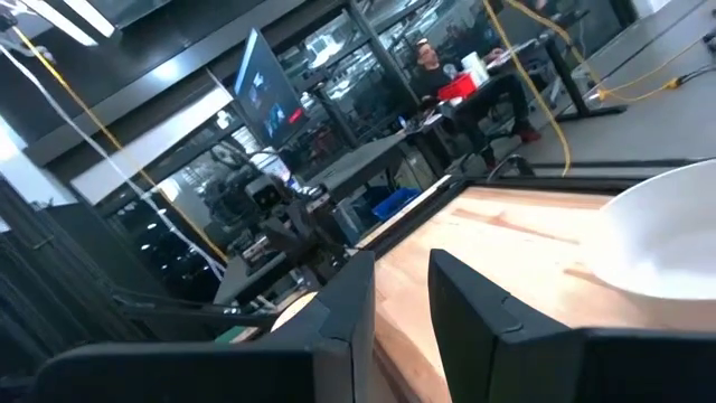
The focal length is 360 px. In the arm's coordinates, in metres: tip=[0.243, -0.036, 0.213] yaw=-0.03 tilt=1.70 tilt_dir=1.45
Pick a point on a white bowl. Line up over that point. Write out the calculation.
White bowl: pixel (650, 242)
Where the gripper would land: below the image
Offset right in the image ≈ 0.176 m
Offset up in the image ≈ 0.226 m
Image right, in the arm's axes = (cos(yaw), sin(yaw)) = (cos(-0.03), sin(-0.03)) = (1.000, -0.030)
Image up, in the arm's axes = (-sin(yaw), cos(yaw)) = (0.030, 1.000)
Move = offset right × image right + offset up × image up = 0.176 × (1.000, -0.030) + 0.226 × (0.030, 1.000) = (0.183, 0.221) m
Goal = tip + move = (0.243, -0.036) + (0.183, 0.221) = (0.426, 0.185) m
Distance to move = √(0.183² + 0.221²) = 0.287 m
Already lined up (within 0.02 m)? 0.287 ≥ 0.02, so no
